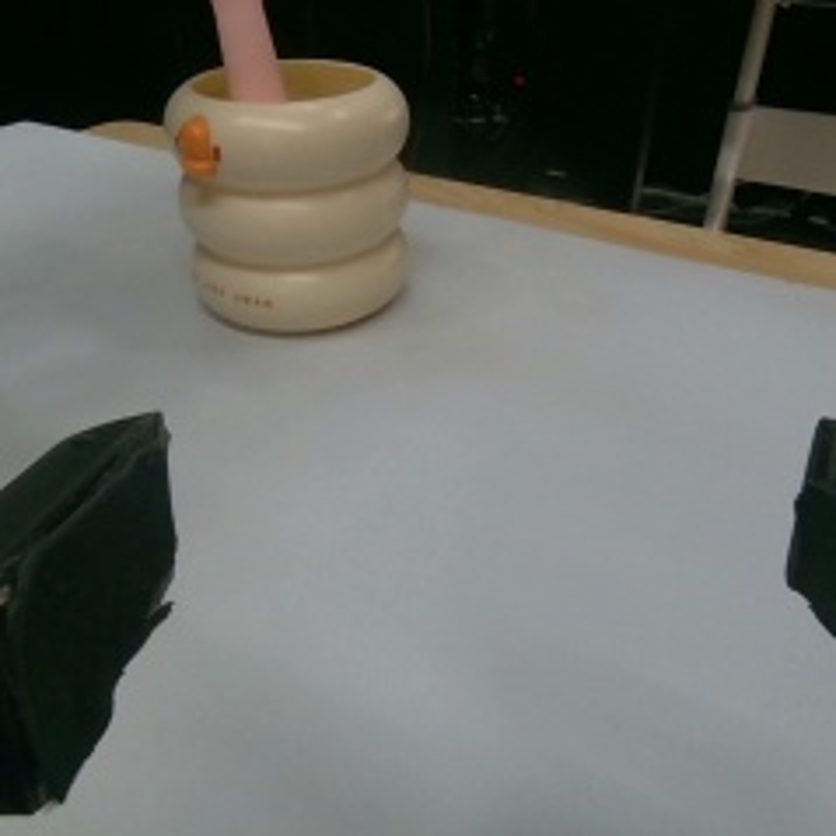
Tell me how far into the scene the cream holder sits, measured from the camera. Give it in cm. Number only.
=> 29.5
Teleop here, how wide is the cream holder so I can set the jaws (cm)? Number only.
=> 9.6
